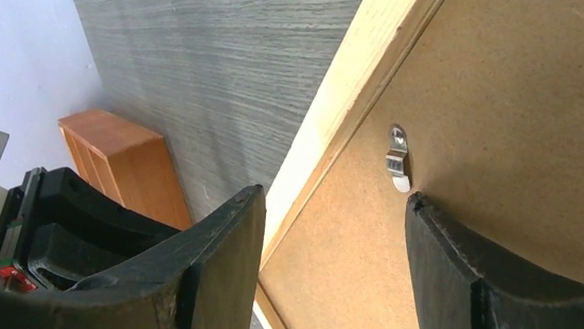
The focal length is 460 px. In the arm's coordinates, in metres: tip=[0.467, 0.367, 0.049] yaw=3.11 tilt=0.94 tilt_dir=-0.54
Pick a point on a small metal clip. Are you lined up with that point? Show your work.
Small metal clip: pixel (396, 157)
Going straight down, the gripper lands at: (384, 176)
Error right in the image ≈ 0.008 m
Error up in the image ≈ 0.011 m
Image right, in the arm's axes = (cos(yaw), sin(yaw)) = (cos(3.11), sin(3.11)) = (-1.000, 0.032)
Image up, in the arm's axes = (-sin(yaw), cos(yaw)) = (-0.032, -1.000)
Move = error right × image right + error up × image up = 0.008 × (-1.000, 0.032) + 0.011 × (-0.032, -1.000) = (-0.008, -0.011) m
New position = tip + move = (0.467, 0.367) + (-0.008, -0.011) = (0.459, 0.356) m
Distance to move = √((-0.008)² + (-0.011)²) = 0.014 m
Lined up (within 0.02 m)? 0.014 < 0.02, so yes
